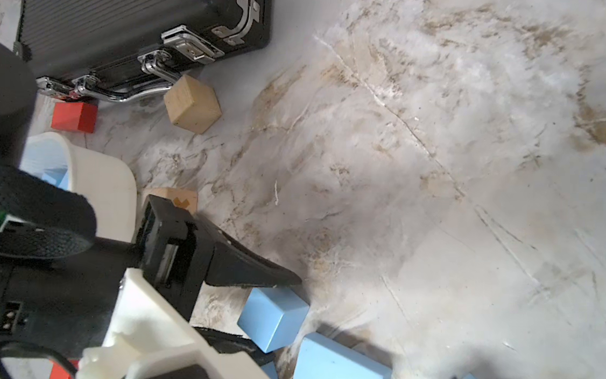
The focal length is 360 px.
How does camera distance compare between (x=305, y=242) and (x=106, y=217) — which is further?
(x=106, y=217)

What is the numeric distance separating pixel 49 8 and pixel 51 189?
12.88 inches

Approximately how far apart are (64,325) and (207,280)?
2.39 inches

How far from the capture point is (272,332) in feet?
0.778

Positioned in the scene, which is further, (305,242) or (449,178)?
(305,242)

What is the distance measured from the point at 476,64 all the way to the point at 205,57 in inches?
8.35

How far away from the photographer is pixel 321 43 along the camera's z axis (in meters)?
0.284

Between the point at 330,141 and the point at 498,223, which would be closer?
the point at 498,223

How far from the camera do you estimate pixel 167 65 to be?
0.344 metres

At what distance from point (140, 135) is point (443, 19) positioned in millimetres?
311

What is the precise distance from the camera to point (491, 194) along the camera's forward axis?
19.6 cm

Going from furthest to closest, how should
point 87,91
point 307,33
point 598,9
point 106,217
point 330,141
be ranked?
point 87,91, point 106,217, point 307,33, point 330,141, point 598,9

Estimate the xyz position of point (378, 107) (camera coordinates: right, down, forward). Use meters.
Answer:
(0.053, -0.052, 0.247)

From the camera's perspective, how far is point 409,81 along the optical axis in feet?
0.776

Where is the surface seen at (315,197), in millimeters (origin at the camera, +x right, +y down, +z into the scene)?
(11, 6, 268)

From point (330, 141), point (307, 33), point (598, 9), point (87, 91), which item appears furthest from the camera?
point (87, 91)

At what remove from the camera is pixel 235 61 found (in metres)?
0.337

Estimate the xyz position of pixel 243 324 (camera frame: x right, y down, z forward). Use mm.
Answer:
(-38, 85, 251)

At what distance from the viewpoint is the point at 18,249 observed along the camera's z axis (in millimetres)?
171

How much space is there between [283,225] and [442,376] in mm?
147

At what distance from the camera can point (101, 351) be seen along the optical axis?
161 millimetres

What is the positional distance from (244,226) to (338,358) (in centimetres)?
12.8

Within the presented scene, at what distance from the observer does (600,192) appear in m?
0.164
